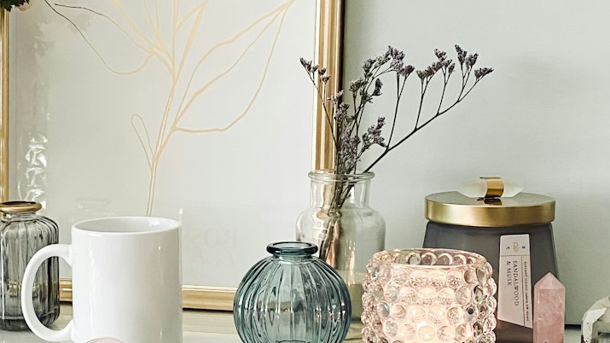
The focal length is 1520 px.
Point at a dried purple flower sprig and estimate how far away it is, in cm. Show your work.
Location: (374, 133)
Opposite edges: (321, 244), (460, 45)
Size in the image = √((460 − 321)² + (244 − 45)²) = 243 px
True size ≈ 19.9 cm
Distance from the camera = focal length × true size ÷ size in the image = 1520 × 19.9 ÷ 243 = 124.5 cm
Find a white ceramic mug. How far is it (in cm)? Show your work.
Location: (117, 282)
Opposite edges: (21, 300), (179, 271)
Size in the image = √((179 − 21)² + (300 − 271)²) = 161 px
True size ≈ 11.3 cm
Distance from the camera = focal length × true size ÷ size in the image = 1520 × 11.3 ÷ 161 = 106.7 cm
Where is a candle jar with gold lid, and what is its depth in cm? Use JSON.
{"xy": [501, 246], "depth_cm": 114.2}
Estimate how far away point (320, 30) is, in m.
1.26
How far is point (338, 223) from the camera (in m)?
1.23
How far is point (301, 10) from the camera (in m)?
1.27
